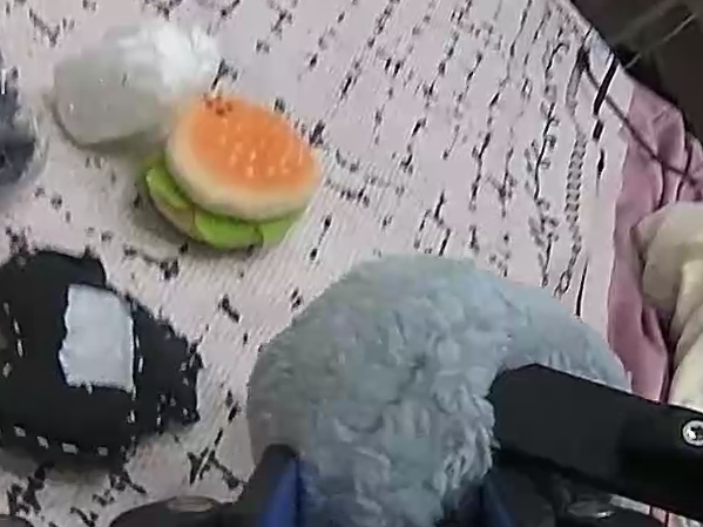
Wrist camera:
Horizontally in the camera view, the space between the black soft toy at pixel [92, 371] and the fluffy pale blue plush lies on which side of the black soft toy at pixel [92, 371], left or right?
Answer: right
If the image is rotated 180 degrees, which side of the black soft toy at pixel [92, 371] does the fluffy pale blue plush end up on: left or right?
Answer: left
If someone blew on the burger-shaped toy at pixel [235, 175] from the side facing the middle of the photo, which way would it drift in the image, left or right?
Answer: left
If the two were slid sideways, each keeping its distance from the camera, until they overlapped in the picture, which of the burger-shaped toy at pixel [235, 175] or the fluffy pale blue plush would be on top?
Answer: the fluffy pale blue plush
If the camera fired its flash, would the burger-shaped toy at pixel [235, 175] catch less of that light than the fluffy pale blue plush?
Answer: yes
